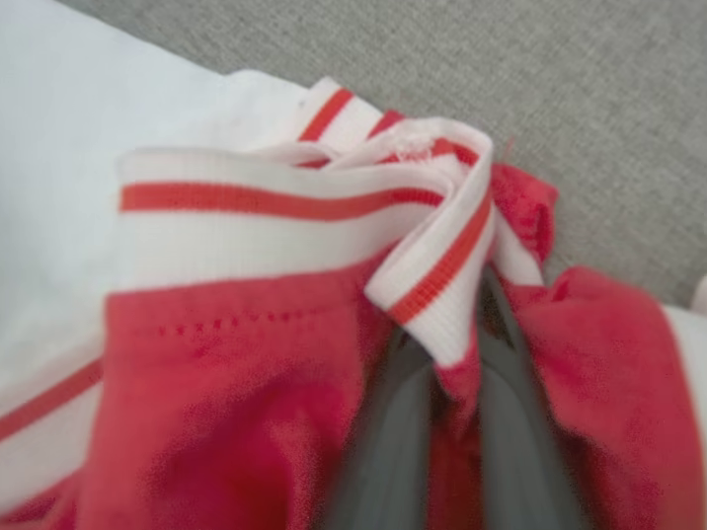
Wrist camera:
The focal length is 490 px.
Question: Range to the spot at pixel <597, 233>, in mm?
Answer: 98 millimeters

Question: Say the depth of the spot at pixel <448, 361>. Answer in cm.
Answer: 7.5 centimeters

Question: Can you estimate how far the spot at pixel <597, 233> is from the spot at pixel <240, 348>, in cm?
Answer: 7.6 centimeters

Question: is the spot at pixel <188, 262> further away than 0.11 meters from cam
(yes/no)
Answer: no

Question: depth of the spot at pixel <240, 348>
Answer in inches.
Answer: 2.7 inches

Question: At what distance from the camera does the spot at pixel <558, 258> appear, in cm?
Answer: 9.8 centimeters

